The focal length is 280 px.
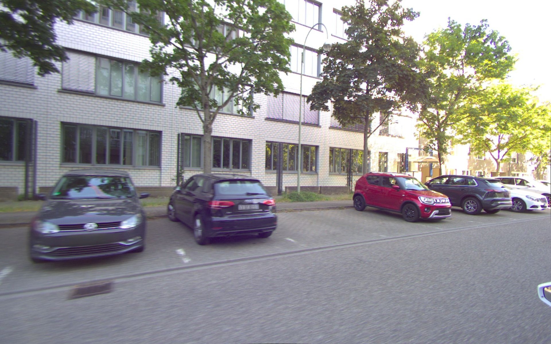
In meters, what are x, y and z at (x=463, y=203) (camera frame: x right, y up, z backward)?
(7.88, -1.19, -12.01)

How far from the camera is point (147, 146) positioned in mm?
15893

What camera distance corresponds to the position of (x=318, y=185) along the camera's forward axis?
17.9 m

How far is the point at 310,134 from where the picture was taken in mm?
21284

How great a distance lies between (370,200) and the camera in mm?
11160

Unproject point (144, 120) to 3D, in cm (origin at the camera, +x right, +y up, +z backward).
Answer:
(-732, 283, -1553)

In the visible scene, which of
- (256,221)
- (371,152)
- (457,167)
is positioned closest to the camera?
(256,221)

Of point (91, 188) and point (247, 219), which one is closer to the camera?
point (247, 219)

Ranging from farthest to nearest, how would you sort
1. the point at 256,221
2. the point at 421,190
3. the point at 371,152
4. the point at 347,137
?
the point at 371,152
the point at 347,137
the point at 421,190
the point at 256,221

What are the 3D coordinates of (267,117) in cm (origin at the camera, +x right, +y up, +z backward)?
(-75, 382, -1968)

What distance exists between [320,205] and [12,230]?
958cm

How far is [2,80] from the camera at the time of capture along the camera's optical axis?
42.1 ft

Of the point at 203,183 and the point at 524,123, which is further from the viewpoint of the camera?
the point at 524,123

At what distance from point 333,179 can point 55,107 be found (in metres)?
18.0

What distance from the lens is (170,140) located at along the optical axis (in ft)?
53.3

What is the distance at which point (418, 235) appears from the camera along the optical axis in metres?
7.43

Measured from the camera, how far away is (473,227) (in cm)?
854

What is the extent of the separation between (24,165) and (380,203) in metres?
16.0

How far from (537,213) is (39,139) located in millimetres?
22638

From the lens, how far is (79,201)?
5007mm

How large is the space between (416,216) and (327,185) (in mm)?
8817

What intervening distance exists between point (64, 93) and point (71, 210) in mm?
12431

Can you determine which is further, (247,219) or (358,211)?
(358,211)
